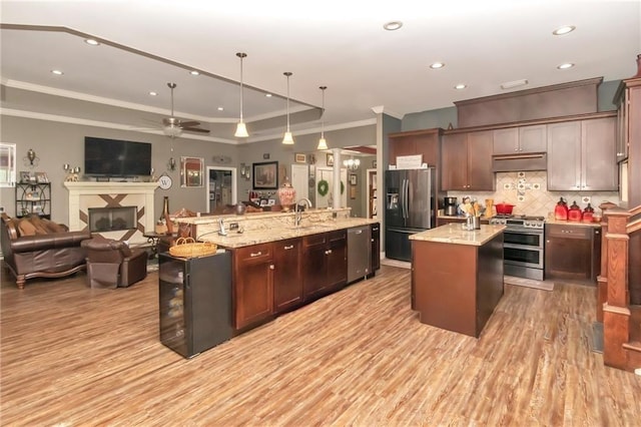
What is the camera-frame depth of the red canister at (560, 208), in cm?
491.0
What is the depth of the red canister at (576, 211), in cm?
477.3
